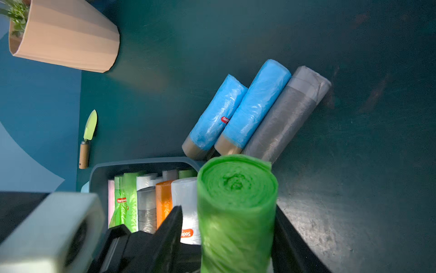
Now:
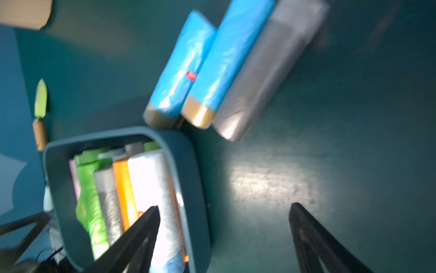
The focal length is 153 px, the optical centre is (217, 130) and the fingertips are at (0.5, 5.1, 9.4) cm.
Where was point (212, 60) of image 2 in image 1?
[243, 110]
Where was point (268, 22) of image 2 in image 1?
[286, 88]
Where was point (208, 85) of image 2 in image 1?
[238, 128]
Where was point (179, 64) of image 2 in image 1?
[216, 110]
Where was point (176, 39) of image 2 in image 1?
[215, 93]
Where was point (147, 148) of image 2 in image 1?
[182, 175]
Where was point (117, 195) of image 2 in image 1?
[155, 214]
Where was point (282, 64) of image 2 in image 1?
[297, 118]
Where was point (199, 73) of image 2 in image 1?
[231, 119]
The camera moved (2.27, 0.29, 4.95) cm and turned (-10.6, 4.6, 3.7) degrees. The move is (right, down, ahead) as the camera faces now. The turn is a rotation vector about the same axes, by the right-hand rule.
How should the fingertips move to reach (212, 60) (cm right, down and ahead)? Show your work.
Same point in image 1: (243, 110)
Lens distortion: small, but non-square pixels can throw off triangulation
Depth: about 17.6 cm
Right of the camera: about -0.5 cm
Down from the camera: about -7.5 cm
From the fingertips = (right, down, depth) - fingertips = (-0.5, -7.5, 17.6) - (0.5, 5.1, 9.4) = (-1.0, -12.6, 8.2) cm
Would closing now pinch that exact spot? no
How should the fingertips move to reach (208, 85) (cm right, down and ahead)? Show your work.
Same point in image 1: (238, 128)
Lens distortion: small
With the camera's turn undone = (238, 128) rotated by (10.6, -4.6, -3.7) degrees = (225, 98)
Disparity in x = 225 - 208 = 17 px
Pixels from centre = 225 - 217 = 8 px
Depth = (focal length * move right - pixels from centre * move ahead) / disparity = (153 * 2.27 - 8 * 4.95) / 17 = (347.31 - 39.6) / 17 = 307.71 / 17 = 18.1 cm
Right of the camera: about -1.0 cm
Down from the camera: about -4.9 cm
From the fingertips = (right, down, depth) - fingertips = (-1.0, -4.9, 18.1) - (0.5, 5.1, 9.4) = (-1.5, -10.0, 8.7) cm
Would closing now pinch that exact spot? no
